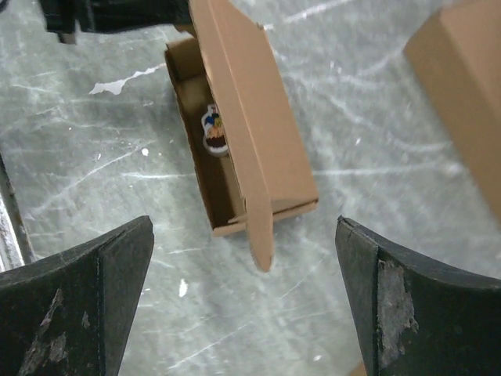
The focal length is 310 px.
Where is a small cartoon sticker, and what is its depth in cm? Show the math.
Position in the image: (214, 141)
Edge pixels: (207, 109), (217, 156)
Apparent size = √((217 - 207)² + (156 - 109)²) = 48 px
True size ≈ 4.8 cm
Depth = focal length × true size / apparent size = 310 × 4.8 / 48 = 31.0 cm
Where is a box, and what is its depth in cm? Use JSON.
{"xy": [452, 54], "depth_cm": 29.6}
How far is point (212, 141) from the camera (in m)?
0.301
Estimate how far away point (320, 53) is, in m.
0.347
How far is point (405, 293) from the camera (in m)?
0.083
